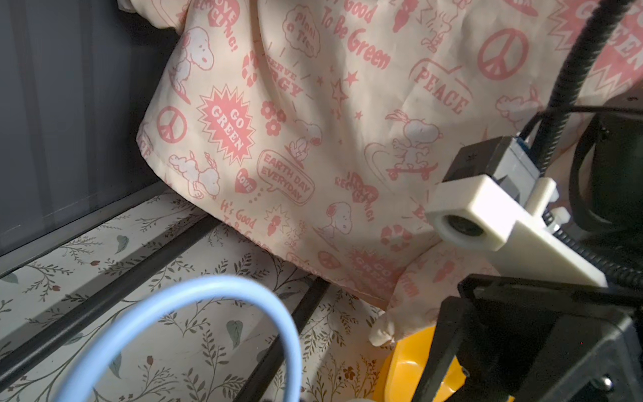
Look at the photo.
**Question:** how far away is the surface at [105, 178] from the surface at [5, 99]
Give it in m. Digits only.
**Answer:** 0.151

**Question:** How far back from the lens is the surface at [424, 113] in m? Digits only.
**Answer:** 0.303

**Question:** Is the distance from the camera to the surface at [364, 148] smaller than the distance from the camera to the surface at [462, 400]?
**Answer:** no

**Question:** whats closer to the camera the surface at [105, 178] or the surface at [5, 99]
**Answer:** surface at [5, 99]

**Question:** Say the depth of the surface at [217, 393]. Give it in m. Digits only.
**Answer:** 0.292

